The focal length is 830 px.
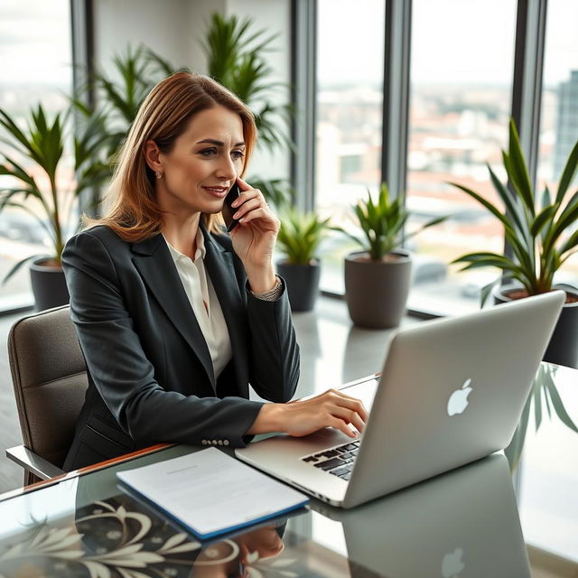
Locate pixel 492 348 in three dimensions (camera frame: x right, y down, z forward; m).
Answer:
(0.32, 0.09, 1.29)

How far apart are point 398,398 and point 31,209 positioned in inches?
177

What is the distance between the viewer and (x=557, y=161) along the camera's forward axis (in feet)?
15.5

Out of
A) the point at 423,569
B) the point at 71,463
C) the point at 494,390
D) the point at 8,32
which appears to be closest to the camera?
the point at 423,569

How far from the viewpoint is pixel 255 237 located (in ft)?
6.65

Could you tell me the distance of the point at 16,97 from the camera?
5359mm

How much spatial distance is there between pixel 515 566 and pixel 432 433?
0.24 m

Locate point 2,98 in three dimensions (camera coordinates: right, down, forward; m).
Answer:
(-1.83, -1.21, 5.30)

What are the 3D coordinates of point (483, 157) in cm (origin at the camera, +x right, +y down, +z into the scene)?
(120, -81, 514)

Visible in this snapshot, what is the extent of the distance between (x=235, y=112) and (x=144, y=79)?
3985 millimetres

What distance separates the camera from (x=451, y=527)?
4.09ft

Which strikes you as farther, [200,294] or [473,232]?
[473,232]

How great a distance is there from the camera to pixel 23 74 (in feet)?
17.6

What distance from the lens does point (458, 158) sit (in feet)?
17.3

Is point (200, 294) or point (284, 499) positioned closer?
point (284, 499)

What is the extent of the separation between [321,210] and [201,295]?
4242 millimetres

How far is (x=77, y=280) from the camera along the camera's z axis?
176cm

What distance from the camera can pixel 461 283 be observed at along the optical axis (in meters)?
5.41

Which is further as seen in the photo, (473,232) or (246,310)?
(473,232)

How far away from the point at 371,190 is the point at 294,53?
3.93 ft

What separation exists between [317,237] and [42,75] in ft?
6.87

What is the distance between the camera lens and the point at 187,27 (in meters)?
5.91

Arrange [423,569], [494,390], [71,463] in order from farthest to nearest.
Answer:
[71,463] > [494,390] > [423,569]
